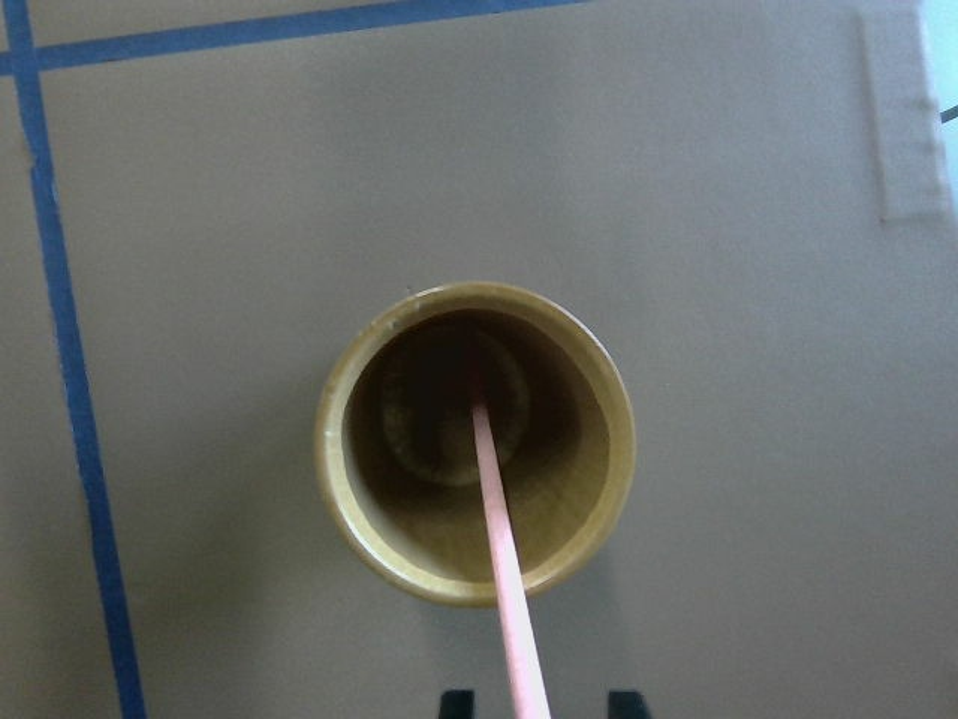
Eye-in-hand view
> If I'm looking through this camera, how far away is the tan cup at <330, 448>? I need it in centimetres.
The depth is 17.3 centimetres.
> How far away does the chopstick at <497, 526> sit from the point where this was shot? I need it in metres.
I'd estimate 0.185 metres.
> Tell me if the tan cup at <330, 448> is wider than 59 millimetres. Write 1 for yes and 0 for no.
1
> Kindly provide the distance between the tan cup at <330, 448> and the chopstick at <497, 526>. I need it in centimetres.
It comes to 4.9 centimetres.
